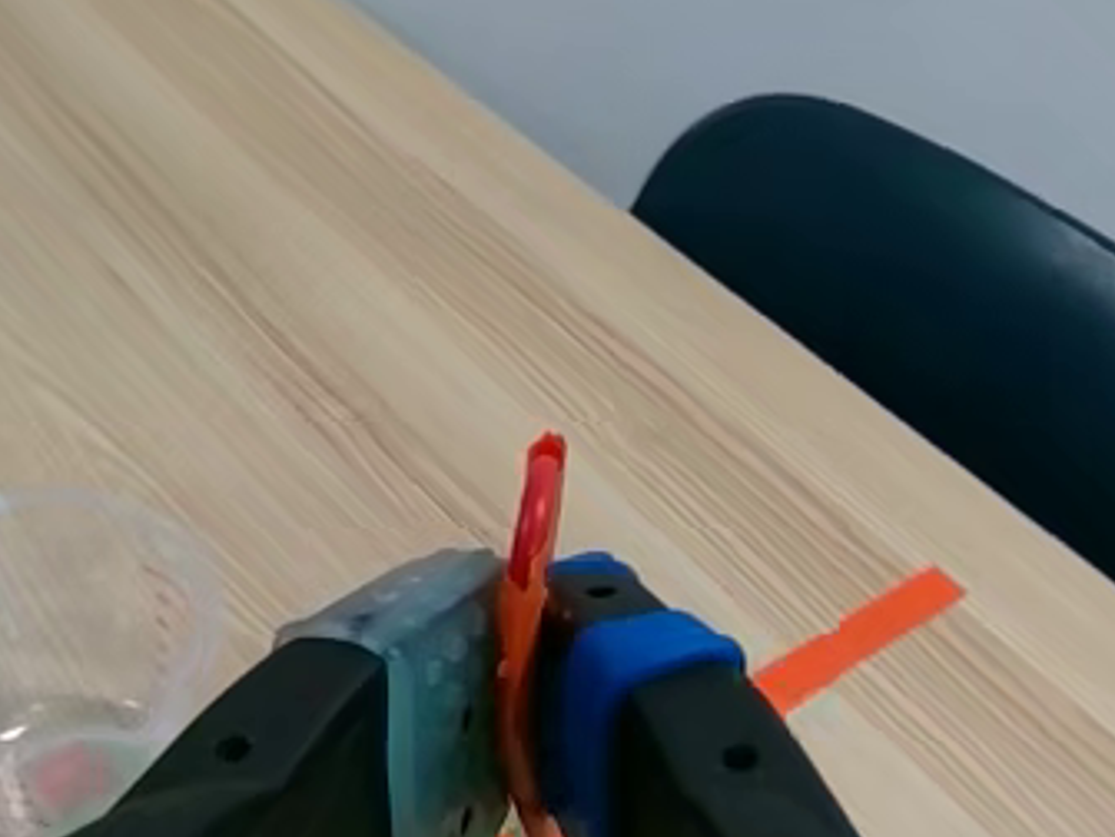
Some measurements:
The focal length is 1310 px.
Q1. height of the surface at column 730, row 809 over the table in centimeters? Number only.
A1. 29.1

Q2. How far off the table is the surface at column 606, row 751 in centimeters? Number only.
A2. 27.5

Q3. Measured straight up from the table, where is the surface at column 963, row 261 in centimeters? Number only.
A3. 4.7

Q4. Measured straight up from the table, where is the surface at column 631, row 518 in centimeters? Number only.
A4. 0.0

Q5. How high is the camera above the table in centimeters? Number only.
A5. 35.9

